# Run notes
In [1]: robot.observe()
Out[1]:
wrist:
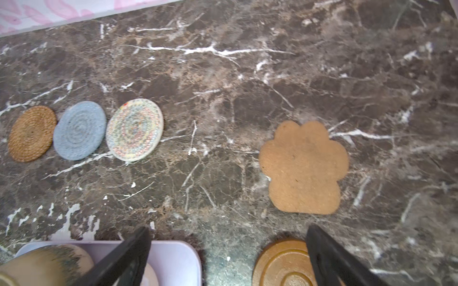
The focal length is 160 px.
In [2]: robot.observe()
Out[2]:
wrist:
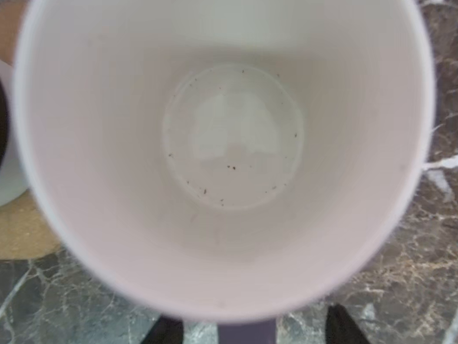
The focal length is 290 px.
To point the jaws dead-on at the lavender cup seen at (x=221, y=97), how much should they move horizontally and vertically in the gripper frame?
0.5 inches left, then 1.8 inches up
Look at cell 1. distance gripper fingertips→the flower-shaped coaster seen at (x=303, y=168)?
6.6 inches
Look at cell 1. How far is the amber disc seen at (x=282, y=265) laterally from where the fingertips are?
2.8 inches right
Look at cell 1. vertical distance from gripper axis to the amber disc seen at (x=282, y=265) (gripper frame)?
5.1 inches down
